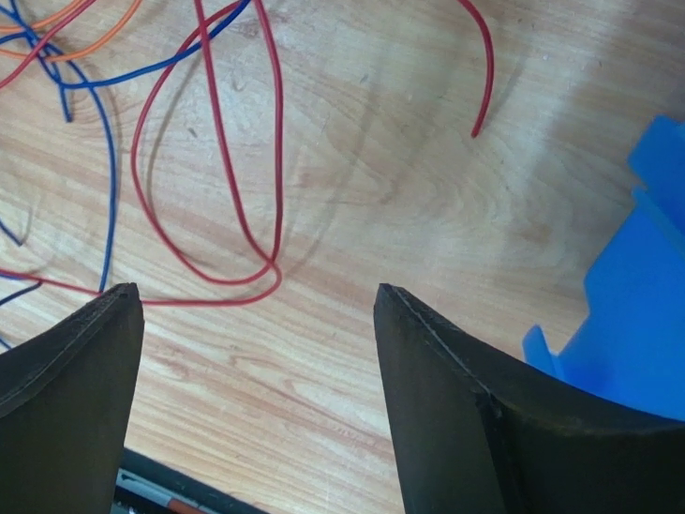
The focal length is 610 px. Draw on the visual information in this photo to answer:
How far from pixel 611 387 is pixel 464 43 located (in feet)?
0.334

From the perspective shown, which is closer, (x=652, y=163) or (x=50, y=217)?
(x=652, y=163)

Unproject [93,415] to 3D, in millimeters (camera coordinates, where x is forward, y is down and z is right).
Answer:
(104, 28, -44)

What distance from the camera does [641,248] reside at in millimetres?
173

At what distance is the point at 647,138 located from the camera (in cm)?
18.0

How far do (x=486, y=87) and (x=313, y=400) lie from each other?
13.8 cm

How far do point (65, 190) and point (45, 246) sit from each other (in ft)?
0.096

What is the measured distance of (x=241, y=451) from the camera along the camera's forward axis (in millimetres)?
267

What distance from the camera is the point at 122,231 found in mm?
228

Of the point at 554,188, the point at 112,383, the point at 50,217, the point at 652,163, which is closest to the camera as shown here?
the point at 112,383

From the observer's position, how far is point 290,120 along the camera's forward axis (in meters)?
0.200

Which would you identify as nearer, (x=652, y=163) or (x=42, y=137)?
(x=652, y=163)

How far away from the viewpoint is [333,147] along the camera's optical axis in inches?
7.94

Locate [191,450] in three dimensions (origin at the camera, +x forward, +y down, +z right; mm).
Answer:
(272, 88, -69)

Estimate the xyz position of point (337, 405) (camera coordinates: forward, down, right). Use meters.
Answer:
(0.247, 0.059, -0.003)

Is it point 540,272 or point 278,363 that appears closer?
point 540,272

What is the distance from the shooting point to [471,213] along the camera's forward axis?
0.205m

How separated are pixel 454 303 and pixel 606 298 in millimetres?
53

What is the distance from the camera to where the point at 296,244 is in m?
0.219

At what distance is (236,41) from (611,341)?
0.139 m

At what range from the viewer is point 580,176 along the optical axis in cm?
19.5

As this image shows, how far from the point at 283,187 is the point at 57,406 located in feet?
0.443

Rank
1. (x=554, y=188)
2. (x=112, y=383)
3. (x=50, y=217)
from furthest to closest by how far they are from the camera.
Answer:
(x=50, y=217) > (x=554, y=188) > (x=112, y=383)
